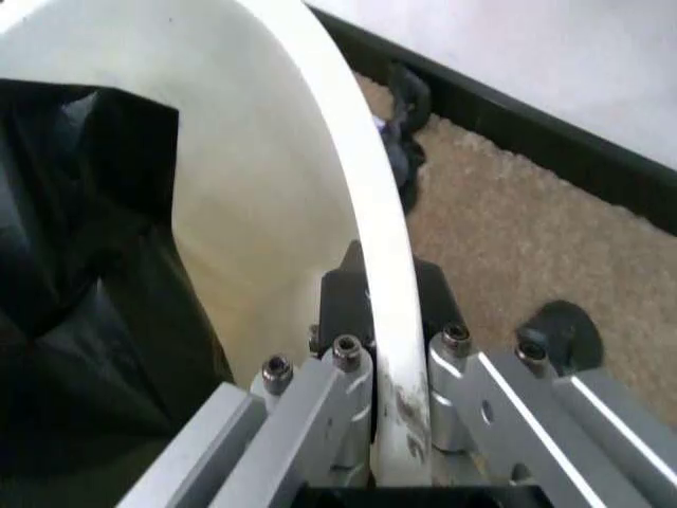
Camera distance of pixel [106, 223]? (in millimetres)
About 187 millimetres.

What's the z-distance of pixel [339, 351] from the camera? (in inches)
3.3 inches, roughly.

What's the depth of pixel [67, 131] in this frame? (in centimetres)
It's about 17.3 centimetres away.

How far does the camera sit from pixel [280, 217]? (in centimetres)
It's roughly 19.8 centimetres from the lens.

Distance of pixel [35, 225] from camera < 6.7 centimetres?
No

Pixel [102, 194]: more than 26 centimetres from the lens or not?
No

